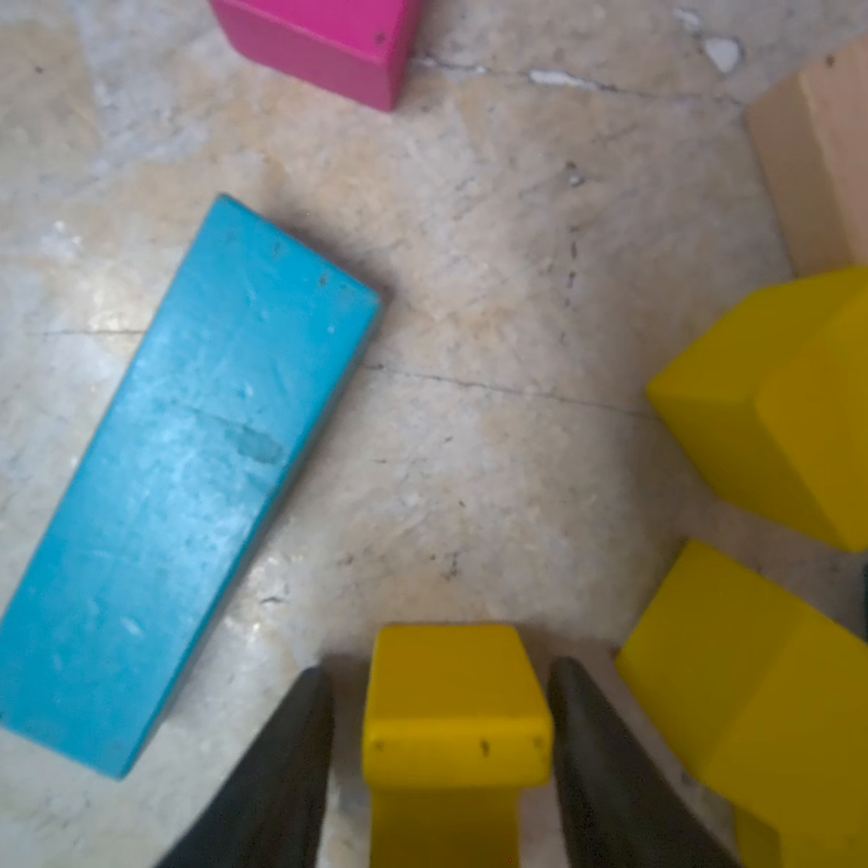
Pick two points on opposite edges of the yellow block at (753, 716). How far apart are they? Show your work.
True size ≈ 3.1 cm
Edge pixels: (708, 786), (821, 614)
Apparent size = √((821 − 708)² + (786 − 614)²) = 206 px
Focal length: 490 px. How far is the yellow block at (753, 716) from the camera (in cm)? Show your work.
Distance = focal length × true size / apparent size = 490 × 3.1 / 206 = 7.4 cm
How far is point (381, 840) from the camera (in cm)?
7.1
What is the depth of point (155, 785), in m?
0.098
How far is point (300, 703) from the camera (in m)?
0.083
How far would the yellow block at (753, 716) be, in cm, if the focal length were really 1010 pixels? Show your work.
Distance = focal length × true size / apparent size = 1010 × 3.1 / 206 = 15.2 cm
